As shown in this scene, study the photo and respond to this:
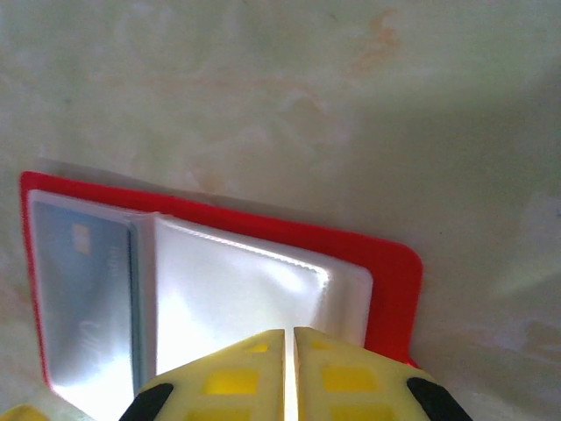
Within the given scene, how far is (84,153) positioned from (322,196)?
0.323ft

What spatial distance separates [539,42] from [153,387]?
0.100 m

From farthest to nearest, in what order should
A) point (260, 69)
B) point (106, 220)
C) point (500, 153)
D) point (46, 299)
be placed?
1. point (46, 299)
2. point (106, 220)
3. point (260, 69)
4. point (500, 153)

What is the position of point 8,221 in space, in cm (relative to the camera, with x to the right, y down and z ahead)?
(-13.6, 0.5, 16.7)

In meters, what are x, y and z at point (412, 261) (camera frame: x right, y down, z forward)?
(0.032, 0.013, 0.085)

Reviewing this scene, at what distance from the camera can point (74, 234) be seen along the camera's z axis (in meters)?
0.127

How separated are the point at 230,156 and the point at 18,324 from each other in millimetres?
166

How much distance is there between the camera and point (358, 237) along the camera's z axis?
0.090m

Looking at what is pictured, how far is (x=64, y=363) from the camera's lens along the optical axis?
0.485 ft

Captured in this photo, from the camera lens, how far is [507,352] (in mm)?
80

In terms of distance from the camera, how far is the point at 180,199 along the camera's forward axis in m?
0.114

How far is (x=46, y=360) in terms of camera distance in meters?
0.153

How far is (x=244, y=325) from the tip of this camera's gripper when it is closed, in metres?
0.017

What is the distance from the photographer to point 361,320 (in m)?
0.089

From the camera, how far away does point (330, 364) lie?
7.1 centimetres

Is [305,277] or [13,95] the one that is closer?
[305,277]

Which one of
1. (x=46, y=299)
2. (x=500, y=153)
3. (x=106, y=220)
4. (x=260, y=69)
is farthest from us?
(x=46, y=299)

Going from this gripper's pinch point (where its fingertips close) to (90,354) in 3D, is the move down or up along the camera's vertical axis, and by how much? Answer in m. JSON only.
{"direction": "down", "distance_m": 0.022}

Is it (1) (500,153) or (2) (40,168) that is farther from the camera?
(2) (40,168)

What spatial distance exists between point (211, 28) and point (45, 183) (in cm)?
10.2

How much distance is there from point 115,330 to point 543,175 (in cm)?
14.1

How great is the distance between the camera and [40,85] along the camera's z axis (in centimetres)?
13.7

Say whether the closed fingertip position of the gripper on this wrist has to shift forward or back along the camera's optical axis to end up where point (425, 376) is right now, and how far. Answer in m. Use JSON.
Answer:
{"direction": "back", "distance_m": 0.028}

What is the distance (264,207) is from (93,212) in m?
0.065

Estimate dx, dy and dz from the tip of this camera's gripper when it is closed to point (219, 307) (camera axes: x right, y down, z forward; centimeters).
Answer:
(-2.1, -0.6, 1.3)

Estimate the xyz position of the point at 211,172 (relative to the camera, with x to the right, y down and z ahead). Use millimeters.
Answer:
(-22, -12, 108)

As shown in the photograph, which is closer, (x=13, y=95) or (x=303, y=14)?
(x=303, y=14)
